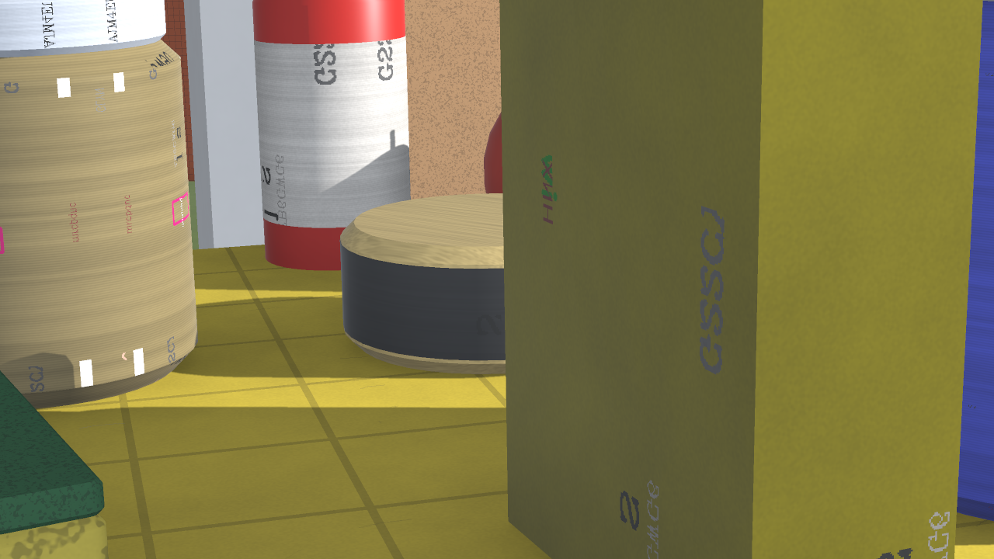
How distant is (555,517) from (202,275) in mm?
275

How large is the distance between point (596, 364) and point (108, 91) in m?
0.173

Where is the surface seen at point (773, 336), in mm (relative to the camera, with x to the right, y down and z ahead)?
(40, 8, 238)

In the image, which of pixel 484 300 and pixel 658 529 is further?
pixel 484 300

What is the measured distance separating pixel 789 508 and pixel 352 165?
331mm

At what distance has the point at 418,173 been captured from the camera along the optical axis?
181.8 cm

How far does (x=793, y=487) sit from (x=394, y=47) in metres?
0.340

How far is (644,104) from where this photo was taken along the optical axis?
0.261m

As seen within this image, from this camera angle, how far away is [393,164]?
0.565 meters

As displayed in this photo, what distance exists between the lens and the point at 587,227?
285 mm

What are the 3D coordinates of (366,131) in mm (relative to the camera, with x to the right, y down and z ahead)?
(-44, -50, 554)

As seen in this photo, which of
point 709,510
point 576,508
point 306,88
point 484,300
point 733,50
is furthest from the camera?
point 306,88

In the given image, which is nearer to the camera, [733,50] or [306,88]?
[733,50]

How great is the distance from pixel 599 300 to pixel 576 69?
40 mm

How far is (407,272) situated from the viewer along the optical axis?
0.435 meters

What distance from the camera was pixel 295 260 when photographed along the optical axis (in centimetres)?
56.4

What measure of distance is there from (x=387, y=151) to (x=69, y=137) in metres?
0.175

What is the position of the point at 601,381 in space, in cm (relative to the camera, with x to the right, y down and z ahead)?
(1.8, 1.8, 28.7)

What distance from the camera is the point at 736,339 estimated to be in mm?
242

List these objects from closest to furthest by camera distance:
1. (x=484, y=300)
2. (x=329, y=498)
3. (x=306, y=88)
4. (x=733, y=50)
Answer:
(x=733, y=50)
(x=329, y=498)
(x=484, y=300)
(x=306, y=88)

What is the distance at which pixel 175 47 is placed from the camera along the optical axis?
4.329m

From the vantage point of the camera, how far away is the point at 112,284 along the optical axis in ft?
1.355

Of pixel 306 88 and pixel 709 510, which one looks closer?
pixel 709 510
